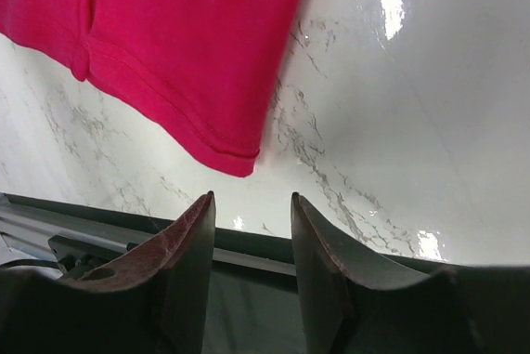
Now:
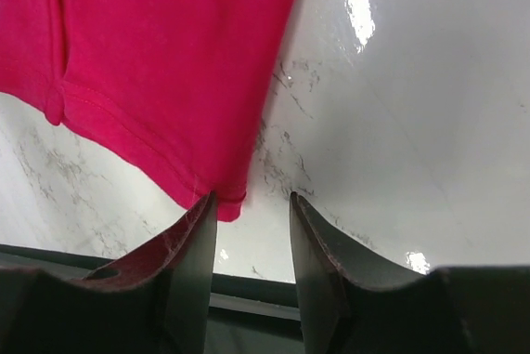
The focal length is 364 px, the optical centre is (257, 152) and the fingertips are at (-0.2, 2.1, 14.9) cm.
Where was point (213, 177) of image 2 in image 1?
[228, 132]
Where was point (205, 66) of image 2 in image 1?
[225, 23]
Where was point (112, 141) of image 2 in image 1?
[134, 98]
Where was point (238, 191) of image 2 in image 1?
[252, 148]
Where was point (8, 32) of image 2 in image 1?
out of view
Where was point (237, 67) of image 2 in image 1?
[255, 25]
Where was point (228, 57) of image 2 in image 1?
[248, 14]
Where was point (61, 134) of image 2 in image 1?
[86, 90]
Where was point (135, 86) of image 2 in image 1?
[157, 44]
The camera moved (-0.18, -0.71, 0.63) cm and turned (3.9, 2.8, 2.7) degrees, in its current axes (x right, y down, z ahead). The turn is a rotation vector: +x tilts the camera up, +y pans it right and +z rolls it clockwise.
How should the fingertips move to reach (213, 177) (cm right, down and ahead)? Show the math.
Match in image 1: (228, 132)
Lens distortion: small
With the camera's turn undone = (228, 132) rotated by (-3.9, -2.8, -2.7) degrees = (210, 159)
Shift in y = 159 - 177 = -18 px
Pixels from centre = 159 - 152 = 7 px
Depth = (focal length * move down - pixels from centre * move ahead) / shift = (364 * (-0.71) - 7 * 0.63) / (-18) = (-258.44 - 4.41) / (-18) = -262.85 / (-18) = 14.6 cm
Right of the camera = (x - centre x) * depth / focal length = (213 - 257) * 14.6 / 364 = -1.8 cm
Down from the camera = (y - centre y) * depth / focal length = (177 - 152) * 14.6 / 364 = 1.0 cm
From the fingertips = (right, down, depth) - fingertips = (-1.8, 1.0, 14.6) - (-0.2, 2.1, 14.9) = (-1.6, -1.1, -0.3) cm
Between the fingers? maybe
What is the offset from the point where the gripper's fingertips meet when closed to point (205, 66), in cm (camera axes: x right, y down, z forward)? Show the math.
Match in image 1: (225, 23)
Lens distortion: small
With the camera's turn undone = (225, 23) rotated by (-3.9, -2.8, -2.7) degrees = (202, 52)
Shift in y = 52 - 66 = -14 px
Pixels from centre = 52 - 152 = -100 px
Depth = (focal length * move down - pixels from centre * move ahead) / shift = (364 * (-0.71) - (-100) * 0.63) / (-14) = (-258.44 - (-63)) / (-14) = -195.44 / (-14) = 14.0 cm
Right of the camera = (x - centre x) * depth / focal length = (205 - 257) * 14.0 / 364 = -2.0 cm
Down from the camera = (y - centre y) * depth / focal length = (66 - 152) * 14.0 / 364 = -3.3 cm
From the fingertips = (right, down, depth) - fingertips = (-2.0, -3.3, 14.0) - (-0.2, 2.1, 14.9) = (-1.8, -5.4, -0.9) cm
Between the fingers? no
